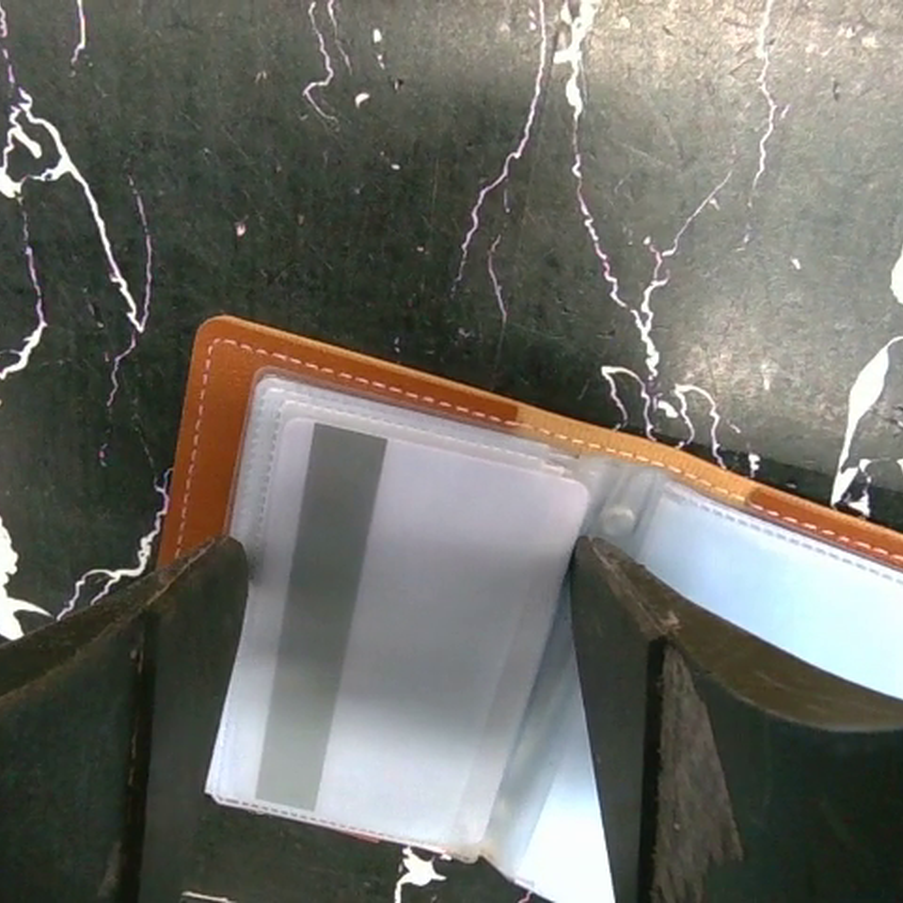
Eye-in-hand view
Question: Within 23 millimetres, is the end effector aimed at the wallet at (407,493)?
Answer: Yes

